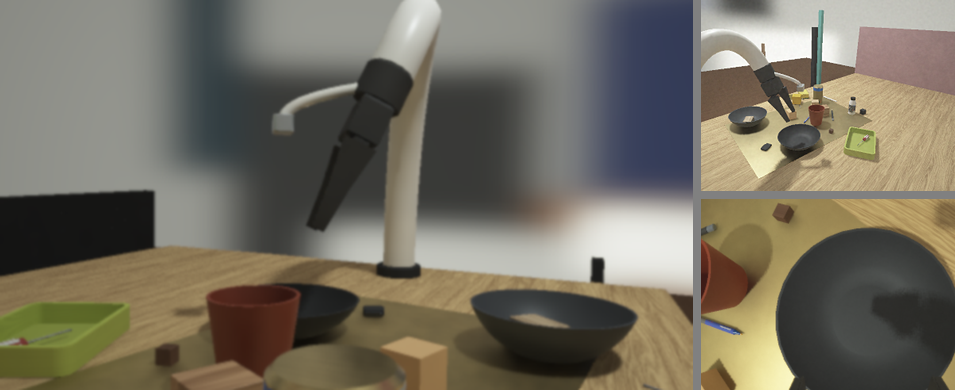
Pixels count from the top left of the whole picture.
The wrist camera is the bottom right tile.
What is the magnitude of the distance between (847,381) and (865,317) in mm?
75

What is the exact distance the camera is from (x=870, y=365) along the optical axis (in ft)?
0.777

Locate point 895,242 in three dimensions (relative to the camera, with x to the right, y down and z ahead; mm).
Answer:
(68, -54, 216)

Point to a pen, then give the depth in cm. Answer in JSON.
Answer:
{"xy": [717, 325], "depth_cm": 27.8}

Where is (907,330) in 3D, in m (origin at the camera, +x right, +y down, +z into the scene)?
(0.089, 0.040, 0.232)

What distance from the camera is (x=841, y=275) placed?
9.78 inches

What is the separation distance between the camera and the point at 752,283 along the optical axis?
0.917 feet

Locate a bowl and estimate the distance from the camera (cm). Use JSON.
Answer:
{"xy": [868, 320], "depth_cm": 24.2}

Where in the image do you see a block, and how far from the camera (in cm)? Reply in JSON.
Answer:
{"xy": [783, 213], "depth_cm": 26.0}

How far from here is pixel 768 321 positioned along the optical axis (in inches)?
10.66

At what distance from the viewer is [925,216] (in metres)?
0.244

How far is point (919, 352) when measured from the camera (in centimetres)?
21.8

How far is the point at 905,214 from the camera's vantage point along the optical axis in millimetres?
250

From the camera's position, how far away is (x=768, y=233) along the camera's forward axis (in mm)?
282
